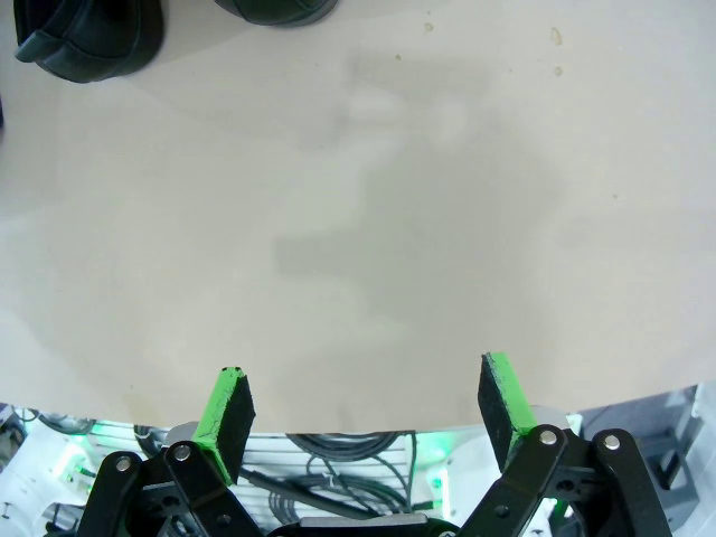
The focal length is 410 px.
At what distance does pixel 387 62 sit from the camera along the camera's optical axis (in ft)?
0.69

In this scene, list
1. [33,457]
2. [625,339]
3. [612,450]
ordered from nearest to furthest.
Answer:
1. [612,450]
2. [625,339]
3. [33,457]

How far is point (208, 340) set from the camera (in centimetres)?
30.0

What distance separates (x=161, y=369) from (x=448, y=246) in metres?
0.26

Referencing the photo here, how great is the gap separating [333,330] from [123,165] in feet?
0.64

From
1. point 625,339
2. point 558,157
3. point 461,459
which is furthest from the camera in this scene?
point 461,459

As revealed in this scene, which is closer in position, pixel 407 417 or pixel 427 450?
pixel 407 417

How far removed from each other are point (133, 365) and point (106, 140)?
7.75 inches

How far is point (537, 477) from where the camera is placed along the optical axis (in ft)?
0.24

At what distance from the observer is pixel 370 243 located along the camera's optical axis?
10.05 inches

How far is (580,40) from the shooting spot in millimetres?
188

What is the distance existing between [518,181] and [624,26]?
0.13 metres

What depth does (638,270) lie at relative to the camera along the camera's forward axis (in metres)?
0.24

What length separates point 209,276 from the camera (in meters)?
0.28

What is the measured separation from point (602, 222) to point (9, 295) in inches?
21.18

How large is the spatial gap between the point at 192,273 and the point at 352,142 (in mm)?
147

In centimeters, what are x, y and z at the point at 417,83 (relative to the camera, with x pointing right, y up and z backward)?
(3.5, 11.3, -21.3)

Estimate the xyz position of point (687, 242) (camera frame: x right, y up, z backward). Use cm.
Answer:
(24.4, 2.8, -22.7)

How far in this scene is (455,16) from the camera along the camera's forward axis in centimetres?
19.3

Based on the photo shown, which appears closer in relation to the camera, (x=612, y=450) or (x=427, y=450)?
(x=612, y=450)

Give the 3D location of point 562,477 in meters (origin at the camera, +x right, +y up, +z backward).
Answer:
(0.050, -0.049, -0.083)

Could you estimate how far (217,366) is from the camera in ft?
1.02

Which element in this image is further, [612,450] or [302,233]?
[302,233]
